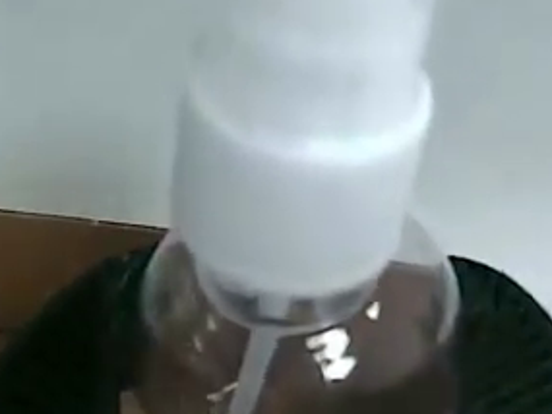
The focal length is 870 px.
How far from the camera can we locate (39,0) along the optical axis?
0.264 metres

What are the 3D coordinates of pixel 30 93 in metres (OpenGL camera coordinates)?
(-0.068, 0.032, -0.244)

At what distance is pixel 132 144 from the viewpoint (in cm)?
23.1

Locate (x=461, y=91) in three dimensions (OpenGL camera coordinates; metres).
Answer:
(0.050, 0.031, -0.233)

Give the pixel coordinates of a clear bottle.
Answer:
(305, 184)

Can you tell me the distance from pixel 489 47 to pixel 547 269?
7.2cm

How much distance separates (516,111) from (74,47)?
0.126m

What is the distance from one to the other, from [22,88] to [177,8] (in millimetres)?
51

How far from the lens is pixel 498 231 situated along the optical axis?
0.680ft

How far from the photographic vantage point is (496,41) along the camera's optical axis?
24.3cm

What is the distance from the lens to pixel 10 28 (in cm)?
25.8

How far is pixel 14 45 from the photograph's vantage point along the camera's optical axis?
0.254 m

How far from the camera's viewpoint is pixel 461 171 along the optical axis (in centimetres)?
21.8

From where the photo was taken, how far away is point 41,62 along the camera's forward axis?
0.249 metres
